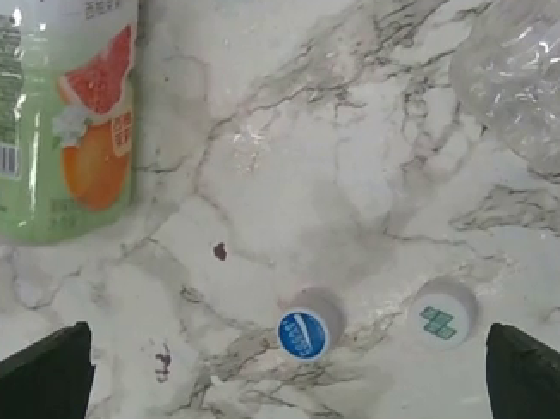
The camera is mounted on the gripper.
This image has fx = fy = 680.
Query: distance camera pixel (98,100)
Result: 0.306 m
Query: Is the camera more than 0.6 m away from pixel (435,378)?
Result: nope
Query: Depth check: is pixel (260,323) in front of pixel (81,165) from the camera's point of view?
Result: nope
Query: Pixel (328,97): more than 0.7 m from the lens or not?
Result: nope
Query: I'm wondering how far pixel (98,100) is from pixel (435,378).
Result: 0.205 m
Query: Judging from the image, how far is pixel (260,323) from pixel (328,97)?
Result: 0.124 m
